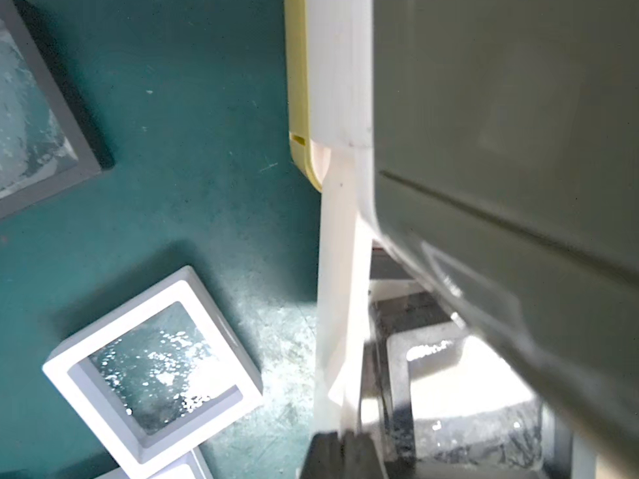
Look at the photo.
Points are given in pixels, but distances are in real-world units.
point-to-point distance point (280,74)–point (194,209): 70 millimetres.
depth of point (251,314): 221 millimetres.
distance camera to point (194,209): 206 millimetres.
